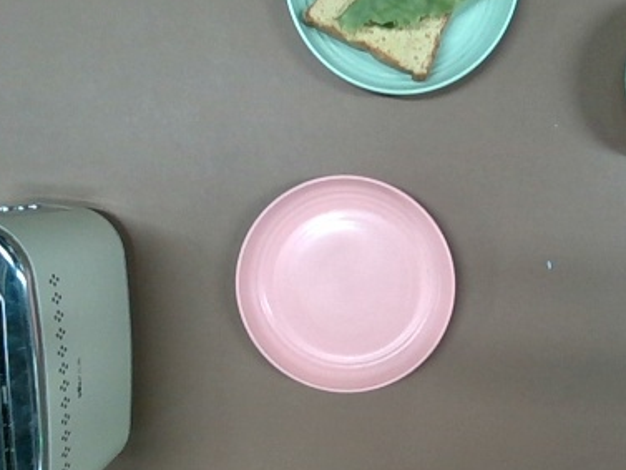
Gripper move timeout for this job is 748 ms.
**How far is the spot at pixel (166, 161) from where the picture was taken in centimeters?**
61.2 cm

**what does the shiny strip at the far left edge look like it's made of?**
Polished metal, maybe chrome

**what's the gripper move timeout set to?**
748 ms

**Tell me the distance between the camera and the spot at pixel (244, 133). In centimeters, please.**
60.1 cm

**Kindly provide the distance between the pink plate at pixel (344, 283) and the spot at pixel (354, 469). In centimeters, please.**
18.6 cm

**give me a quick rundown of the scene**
A brown-grey surface seen from above, with an empty pink plate near the middle. A teal plate at the top edge holds bread with something green and leafy on it. A pale green appliance that looks like a toaster is partly in view on the left.

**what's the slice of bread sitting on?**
The bread is on a teal plate at the top of the view.

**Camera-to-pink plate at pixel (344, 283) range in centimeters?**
60.2 cm

